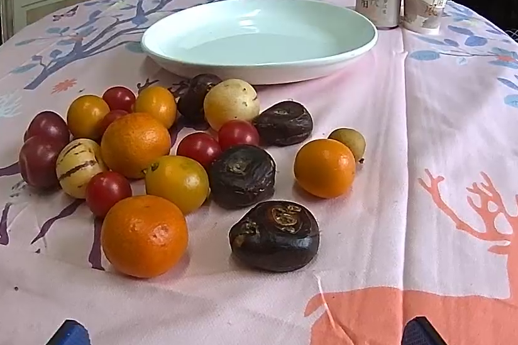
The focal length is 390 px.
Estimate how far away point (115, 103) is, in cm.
30.6
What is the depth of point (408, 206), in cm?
22.4
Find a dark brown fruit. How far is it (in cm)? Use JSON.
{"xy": [285, 124], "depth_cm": 26.4}
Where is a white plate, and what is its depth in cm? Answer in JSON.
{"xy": [261, 41], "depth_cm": 42.6}
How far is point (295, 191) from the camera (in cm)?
24.2
